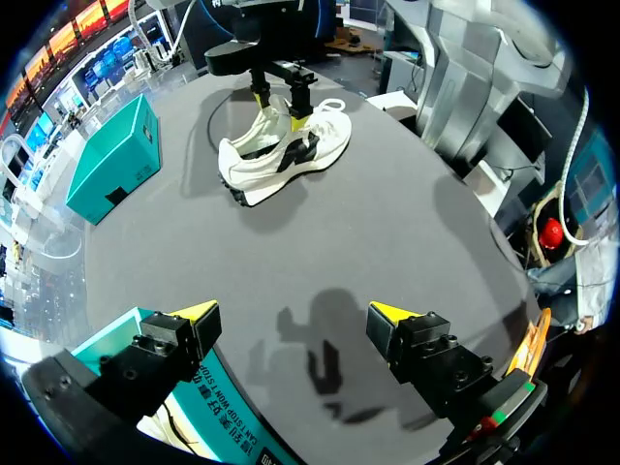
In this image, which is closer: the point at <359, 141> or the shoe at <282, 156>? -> the shoe at <282, 156>
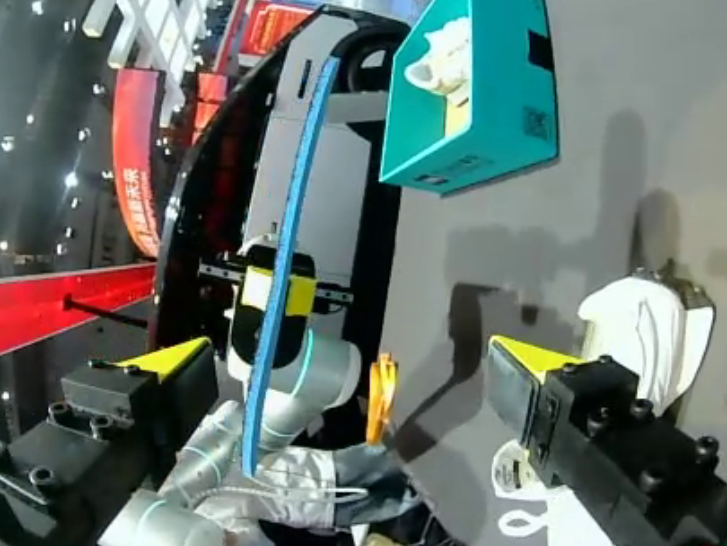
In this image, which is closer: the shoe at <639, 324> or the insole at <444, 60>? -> the shoe
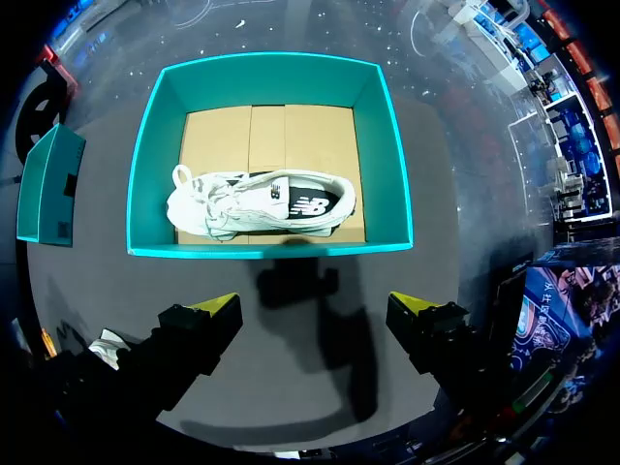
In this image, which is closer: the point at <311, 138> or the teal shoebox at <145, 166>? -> the teal shoebox at <145, 166>
